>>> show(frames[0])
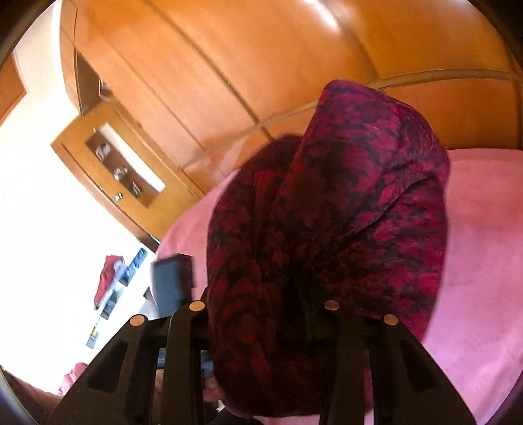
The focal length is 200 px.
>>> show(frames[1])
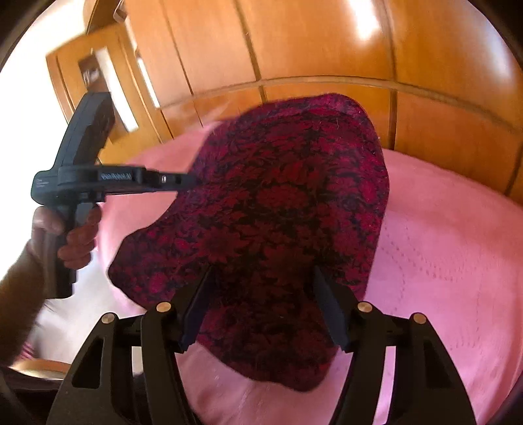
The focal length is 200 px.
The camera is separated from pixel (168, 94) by 0.794 m.
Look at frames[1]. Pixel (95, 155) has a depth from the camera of 0.159 m.
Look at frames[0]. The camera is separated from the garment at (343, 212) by 0.112 m.
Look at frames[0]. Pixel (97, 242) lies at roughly 1.730 m from the camera.
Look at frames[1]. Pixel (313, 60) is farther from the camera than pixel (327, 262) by 0.254 m.
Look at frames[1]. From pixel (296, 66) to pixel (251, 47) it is 0.154 m.
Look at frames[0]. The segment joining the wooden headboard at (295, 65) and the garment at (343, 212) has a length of 0.464 m.
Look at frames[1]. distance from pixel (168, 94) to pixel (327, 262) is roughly 1.059 m
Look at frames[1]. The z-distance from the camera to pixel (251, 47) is 0.427 m.
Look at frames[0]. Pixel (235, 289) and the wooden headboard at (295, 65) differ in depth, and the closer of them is pixel (235, 289).
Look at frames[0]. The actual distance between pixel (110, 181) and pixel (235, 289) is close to 2.489 m.
